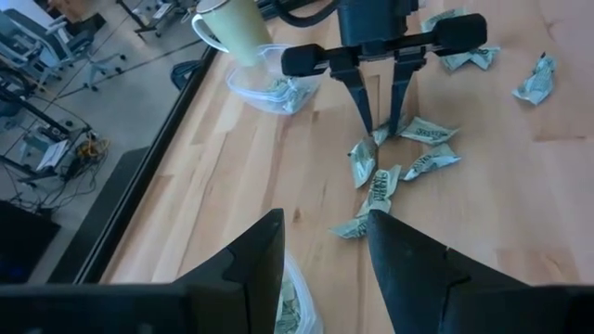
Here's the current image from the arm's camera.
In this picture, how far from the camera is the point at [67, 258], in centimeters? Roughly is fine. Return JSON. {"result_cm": 194}
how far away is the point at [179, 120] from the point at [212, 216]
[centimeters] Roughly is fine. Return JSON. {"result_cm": 25}
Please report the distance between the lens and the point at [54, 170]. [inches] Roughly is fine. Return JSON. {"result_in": 100}
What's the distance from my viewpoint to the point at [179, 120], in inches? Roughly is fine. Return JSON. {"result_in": 21}
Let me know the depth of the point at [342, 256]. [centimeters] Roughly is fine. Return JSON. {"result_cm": 27}
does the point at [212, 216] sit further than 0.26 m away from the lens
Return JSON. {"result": true}
